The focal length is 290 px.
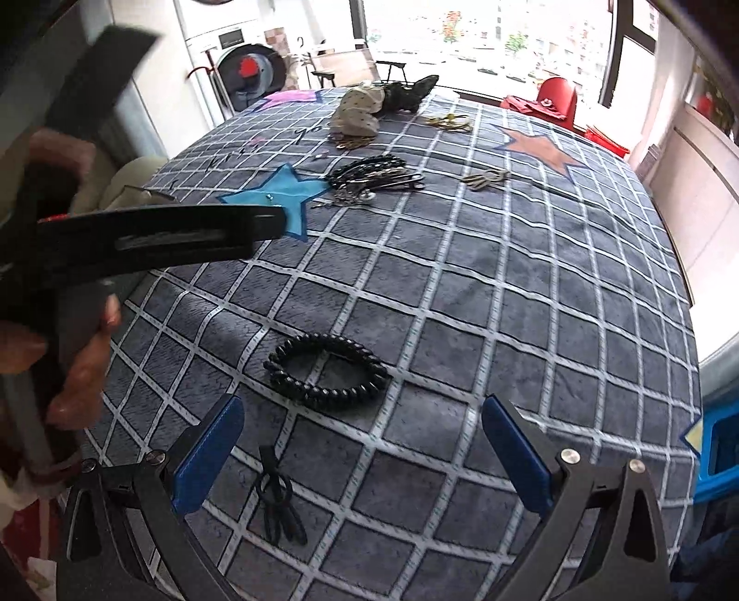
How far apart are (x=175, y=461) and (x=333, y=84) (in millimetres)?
1578

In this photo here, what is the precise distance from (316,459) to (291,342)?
65mm

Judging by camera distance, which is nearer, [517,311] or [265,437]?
[265,437]

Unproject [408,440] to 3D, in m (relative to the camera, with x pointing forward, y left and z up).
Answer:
(0.129, -0.023, -0.061)

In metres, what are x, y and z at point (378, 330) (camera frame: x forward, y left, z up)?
(0.162, -0.010, -0.009)

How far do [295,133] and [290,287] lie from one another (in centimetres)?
27.2

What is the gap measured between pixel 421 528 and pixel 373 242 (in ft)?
0.59

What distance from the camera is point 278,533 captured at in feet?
0.35

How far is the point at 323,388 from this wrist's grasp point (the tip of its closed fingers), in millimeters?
28

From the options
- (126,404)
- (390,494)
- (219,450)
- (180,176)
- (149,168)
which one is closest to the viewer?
(219,450)

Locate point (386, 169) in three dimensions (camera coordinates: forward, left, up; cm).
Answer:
(23.4, -2.2, 13.2)

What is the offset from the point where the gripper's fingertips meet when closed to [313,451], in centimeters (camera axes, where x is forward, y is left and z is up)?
(0.1, 2.5, -3.2)

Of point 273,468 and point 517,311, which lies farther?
point 517,311

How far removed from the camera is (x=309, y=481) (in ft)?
0.40

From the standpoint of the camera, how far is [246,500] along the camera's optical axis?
0.384ft

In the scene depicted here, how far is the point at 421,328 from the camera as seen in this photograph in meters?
0.16

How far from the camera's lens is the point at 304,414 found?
0.14 m

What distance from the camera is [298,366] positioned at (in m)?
0.15

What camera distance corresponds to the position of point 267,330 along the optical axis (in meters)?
0.17

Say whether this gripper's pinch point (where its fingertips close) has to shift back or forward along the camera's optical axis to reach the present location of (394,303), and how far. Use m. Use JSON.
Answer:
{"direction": "forward", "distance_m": 0.041}

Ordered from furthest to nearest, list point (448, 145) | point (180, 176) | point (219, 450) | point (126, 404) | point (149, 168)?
point (149, 168), point (180, 176), point (448, 145), point (126, 404), point (219, 450)

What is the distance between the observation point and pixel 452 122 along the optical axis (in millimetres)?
305

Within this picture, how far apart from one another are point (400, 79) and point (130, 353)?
1908mm

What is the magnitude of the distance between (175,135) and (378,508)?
1.32 m

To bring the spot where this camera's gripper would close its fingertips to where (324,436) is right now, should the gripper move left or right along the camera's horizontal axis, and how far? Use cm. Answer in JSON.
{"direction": "left", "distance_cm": 2.0}

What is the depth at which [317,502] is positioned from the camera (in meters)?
0.12

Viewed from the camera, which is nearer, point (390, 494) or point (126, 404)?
point (390, 494)
